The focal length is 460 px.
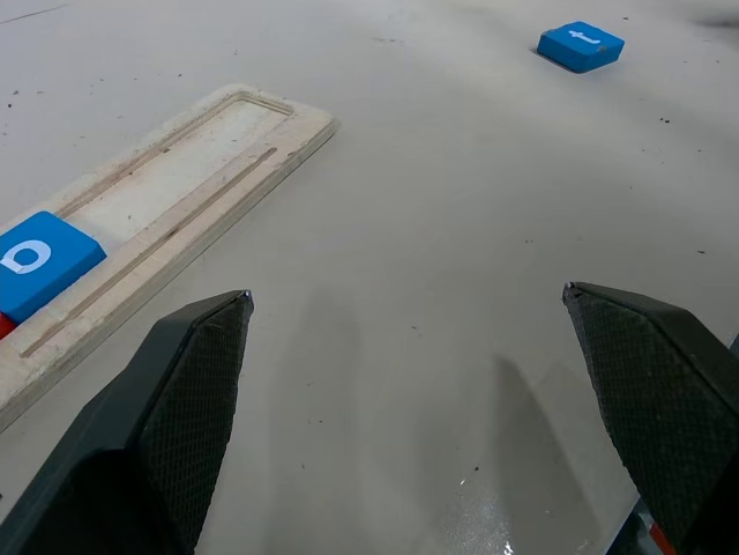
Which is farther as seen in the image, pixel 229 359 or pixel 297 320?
pixel 297 320

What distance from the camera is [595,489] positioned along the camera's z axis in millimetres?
105

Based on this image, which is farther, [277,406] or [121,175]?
[121,175]

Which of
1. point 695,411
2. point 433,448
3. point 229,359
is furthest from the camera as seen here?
point 433,448

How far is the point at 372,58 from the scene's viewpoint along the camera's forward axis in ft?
0.790

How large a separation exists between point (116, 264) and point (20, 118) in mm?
128

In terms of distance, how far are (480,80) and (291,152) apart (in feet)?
0.345

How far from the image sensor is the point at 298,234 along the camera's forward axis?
15.7 centimetres

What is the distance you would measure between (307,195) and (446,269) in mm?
60

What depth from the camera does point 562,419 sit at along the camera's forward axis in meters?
0.115

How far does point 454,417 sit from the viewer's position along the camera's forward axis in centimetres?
11.5

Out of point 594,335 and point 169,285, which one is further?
point 169,285

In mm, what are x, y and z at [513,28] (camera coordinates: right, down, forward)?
(83, -146, 263)

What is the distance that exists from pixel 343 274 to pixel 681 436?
0.099 metres

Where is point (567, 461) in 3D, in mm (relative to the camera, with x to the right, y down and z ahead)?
(47, 44, 108)

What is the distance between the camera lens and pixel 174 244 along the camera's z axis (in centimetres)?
15.2

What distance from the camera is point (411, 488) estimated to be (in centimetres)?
10.4

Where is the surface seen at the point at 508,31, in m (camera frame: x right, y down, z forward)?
(0.079, -0.142, 0.260)

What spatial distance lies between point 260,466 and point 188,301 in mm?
57

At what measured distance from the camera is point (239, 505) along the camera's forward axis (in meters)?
0.101

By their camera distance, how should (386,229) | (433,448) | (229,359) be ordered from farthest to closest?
1. (386,229)
2. (433,448)
3. (229,359)

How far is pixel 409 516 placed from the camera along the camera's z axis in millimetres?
101

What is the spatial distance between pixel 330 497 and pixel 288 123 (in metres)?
0.154
